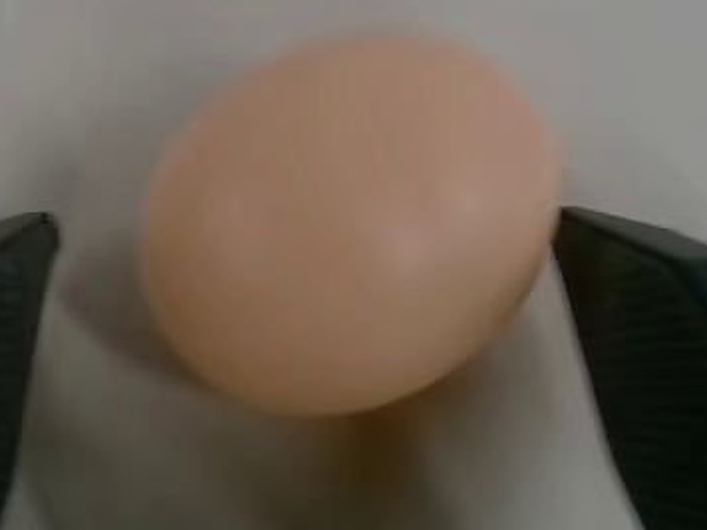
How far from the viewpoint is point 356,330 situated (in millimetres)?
82

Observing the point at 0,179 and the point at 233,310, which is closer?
the point at 233,310

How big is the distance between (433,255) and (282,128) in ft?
0.066

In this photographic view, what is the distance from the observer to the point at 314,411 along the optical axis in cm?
8.5

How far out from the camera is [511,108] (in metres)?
0.102

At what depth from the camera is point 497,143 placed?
3.45 inches

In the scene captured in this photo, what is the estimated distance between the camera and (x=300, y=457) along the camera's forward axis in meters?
0.098

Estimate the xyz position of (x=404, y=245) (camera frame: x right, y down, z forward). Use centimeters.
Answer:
(0.5, -0.2, 7.9)

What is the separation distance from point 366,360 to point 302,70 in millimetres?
33

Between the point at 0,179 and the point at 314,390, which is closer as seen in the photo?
the point at 314,390

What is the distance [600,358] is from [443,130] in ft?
0.106

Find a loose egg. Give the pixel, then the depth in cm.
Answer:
[348, 249], 7.9 cm

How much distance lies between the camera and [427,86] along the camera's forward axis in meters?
0.086

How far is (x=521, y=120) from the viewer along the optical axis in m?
0.102

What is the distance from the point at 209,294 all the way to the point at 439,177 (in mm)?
26

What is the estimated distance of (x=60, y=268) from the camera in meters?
0.103

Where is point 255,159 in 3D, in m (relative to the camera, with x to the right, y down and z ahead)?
(-0.010, -0.011, 0.079)
